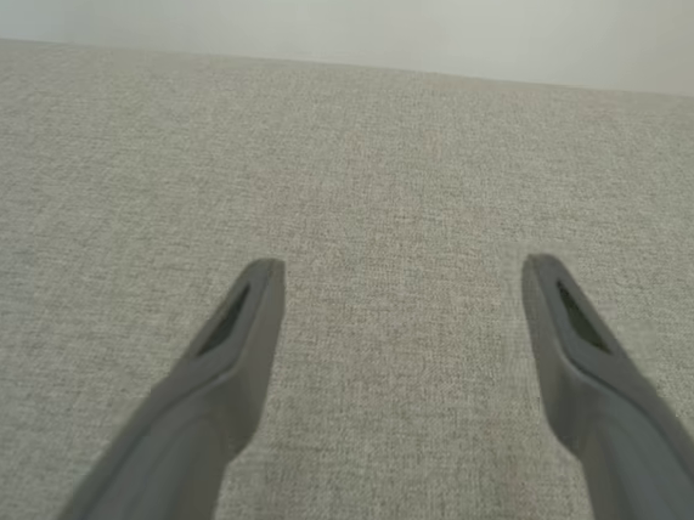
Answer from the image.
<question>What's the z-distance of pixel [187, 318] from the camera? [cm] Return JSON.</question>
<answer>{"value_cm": 18.2}</answer>
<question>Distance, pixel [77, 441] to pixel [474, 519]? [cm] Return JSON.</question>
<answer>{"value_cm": 9.8}</answer>
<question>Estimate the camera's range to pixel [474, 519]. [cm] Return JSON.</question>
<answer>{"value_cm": 13.7}</answer>
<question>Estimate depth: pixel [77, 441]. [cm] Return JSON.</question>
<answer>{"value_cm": 15.4}</answer>
